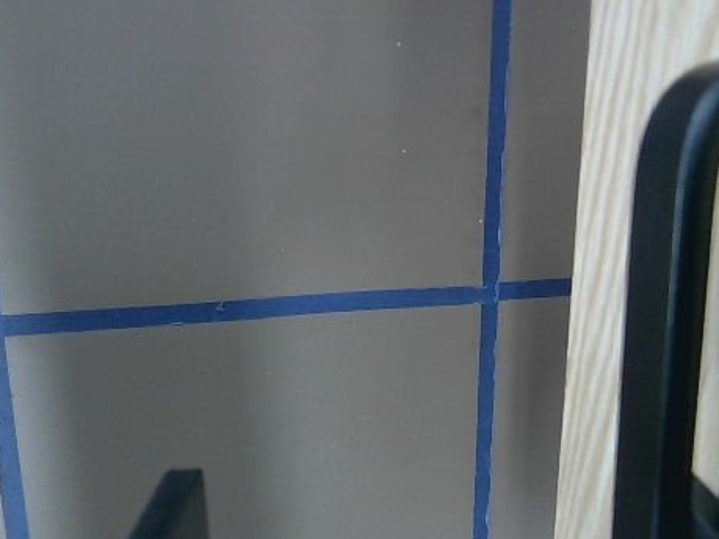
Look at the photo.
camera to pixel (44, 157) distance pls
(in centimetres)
I'd say 32.0 centimetres.
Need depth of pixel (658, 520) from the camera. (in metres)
The camera is 0.118 metres from pixel (658, 520).
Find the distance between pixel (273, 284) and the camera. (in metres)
About 0.354 metres.
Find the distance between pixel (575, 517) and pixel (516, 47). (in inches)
~9.0 inches
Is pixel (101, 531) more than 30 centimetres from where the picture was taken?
Yes.
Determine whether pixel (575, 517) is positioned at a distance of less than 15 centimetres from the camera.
No.
